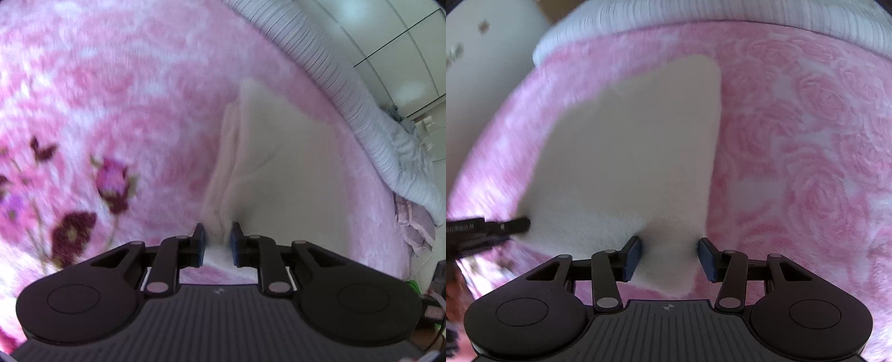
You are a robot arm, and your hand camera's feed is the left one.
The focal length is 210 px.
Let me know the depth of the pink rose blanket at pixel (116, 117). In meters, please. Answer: around 0.181m
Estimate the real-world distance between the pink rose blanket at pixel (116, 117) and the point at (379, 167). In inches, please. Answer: around 35.1in
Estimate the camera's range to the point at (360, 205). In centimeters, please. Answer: around 48.1cm
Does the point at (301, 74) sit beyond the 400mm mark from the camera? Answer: yep
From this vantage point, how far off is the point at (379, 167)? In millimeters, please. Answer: around 661mm
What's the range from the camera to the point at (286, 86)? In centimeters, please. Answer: around 44.5cm
